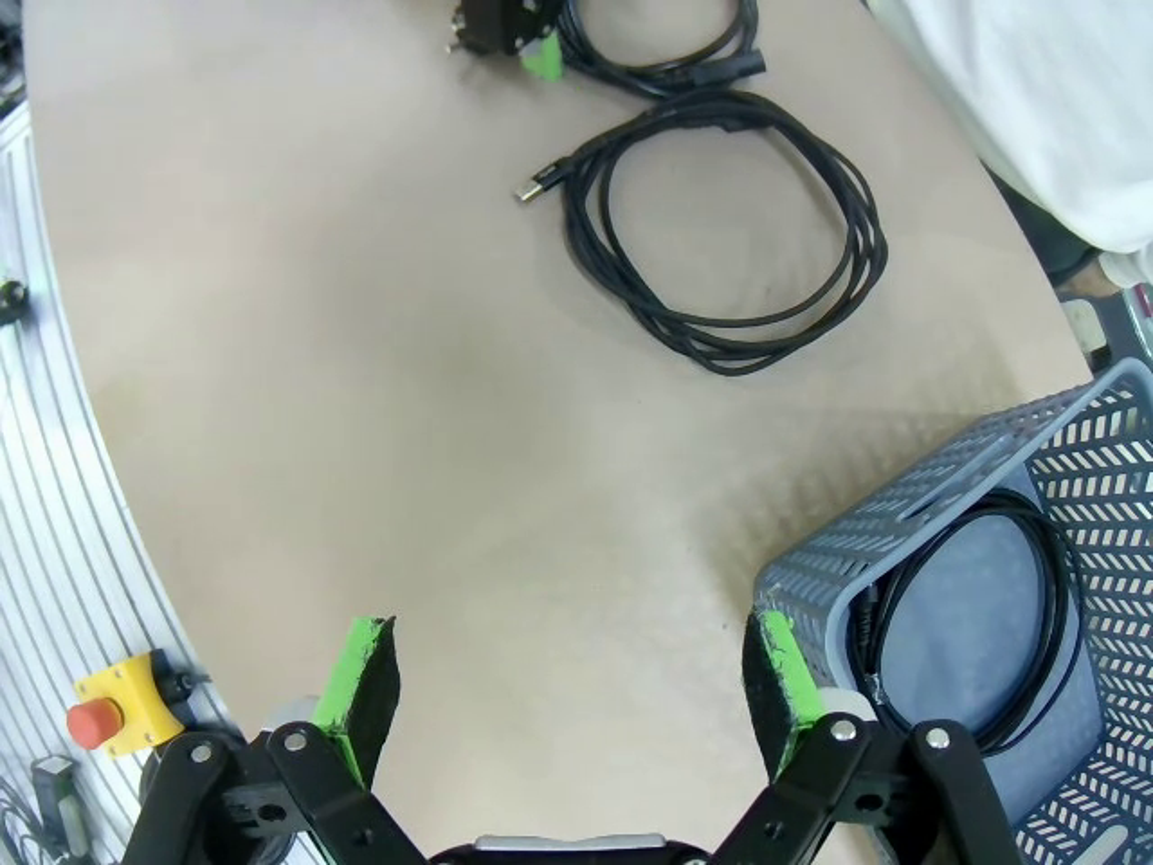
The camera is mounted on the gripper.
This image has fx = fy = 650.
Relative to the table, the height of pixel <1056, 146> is 2.3 inches.
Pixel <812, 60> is 0.0 inches above the table.
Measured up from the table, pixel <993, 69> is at 2.2 inches.
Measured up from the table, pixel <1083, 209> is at 1.8 inches.
